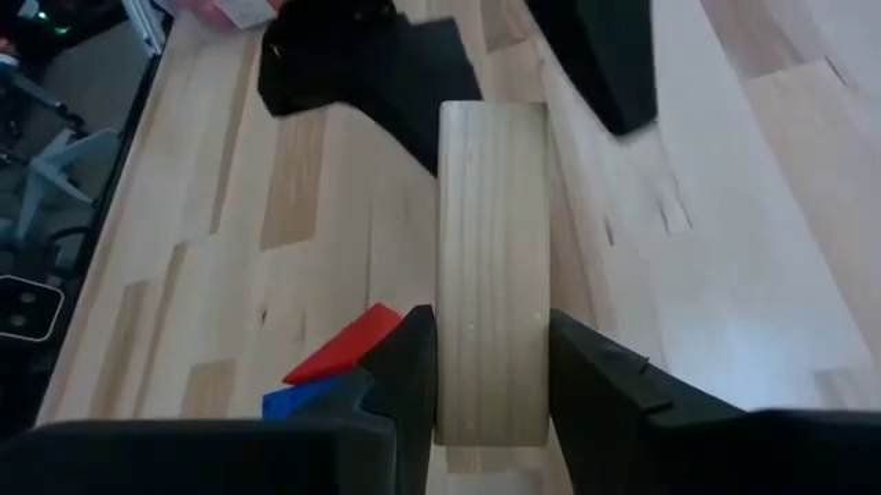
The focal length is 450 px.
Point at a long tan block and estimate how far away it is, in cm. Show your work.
Position in the image: (492, 235)
Opposite edges: (492, 103), (492, 446)
Apparent size = 446 - 103 = 343 px
Real size: about 7.4 cm
Distance = focal length * real size / apparent size = 450 * 7.4 / 343 = 9.7 cm
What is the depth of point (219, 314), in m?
0.303
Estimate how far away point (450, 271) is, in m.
0.096
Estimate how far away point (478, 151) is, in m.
0.100
